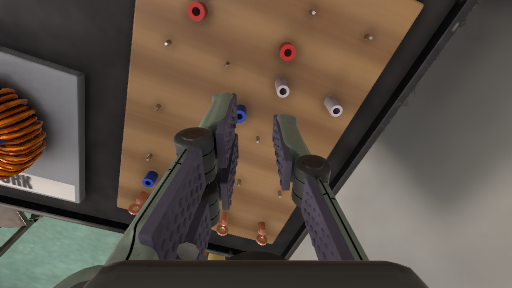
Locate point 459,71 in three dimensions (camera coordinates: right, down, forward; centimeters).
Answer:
(38.2, -13.6, 45.0)

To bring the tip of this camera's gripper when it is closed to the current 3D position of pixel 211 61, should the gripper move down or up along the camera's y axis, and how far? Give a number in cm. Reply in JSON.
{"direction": "up", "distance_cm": 7.0}

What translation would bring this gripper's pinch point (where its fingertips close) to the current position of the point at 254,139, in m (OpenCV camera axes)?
(-0.001, -0.004, 0.114)

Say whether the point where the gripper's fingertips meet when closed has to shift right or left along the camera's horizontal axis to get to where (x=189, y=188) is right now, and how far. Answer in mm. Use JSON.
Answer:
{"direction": "left", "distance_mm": 21}

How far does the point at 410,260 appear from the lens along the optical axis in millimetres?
429

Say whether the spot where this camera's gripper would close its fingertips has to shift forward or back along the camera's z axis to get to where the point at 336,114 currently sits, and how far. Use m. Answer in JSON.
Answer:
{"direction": "forward", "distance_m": 0.075}

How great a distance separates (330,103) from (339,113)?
12mm

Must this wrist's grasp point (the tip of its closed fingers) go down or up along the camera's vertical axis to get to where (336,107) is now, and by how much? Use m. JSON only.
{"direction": "up", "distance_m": 0.030}

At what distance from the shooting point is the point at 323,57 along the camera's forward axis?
8.03 inches

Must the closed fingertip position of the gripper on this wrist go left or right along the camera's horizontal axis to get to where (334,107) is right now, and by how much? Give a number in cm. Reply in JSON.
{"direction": "right", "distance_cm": 6.7}

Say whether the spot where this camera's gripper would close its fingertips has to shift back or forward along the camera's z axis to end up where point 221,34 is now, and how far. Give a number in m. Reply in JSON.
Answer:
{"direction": "forward", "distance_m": 0.062}

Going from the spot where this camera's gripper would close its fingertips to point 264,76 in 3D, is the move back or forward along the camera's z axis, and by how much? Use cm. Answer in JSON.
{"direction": "forward", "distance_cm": 8.0}

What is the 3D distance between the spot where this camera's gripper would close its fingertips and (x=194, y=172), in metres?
0.059

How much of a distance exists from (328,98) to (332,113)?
2.0 centimetres

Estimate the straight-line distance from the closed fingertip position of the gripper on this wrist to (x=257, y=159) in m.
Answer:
0.128

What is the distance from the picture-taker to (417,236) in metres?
0.430

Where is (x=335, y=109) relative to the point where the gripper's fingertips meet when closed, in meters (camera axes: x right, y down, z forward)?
(0.072, -0.030, 0.082)

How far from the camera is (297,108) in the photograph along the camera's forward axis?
228 mm

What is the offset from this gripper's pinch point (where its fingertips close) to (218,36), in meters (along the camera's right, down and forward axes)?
(-0.030, -0.087, 0.063)
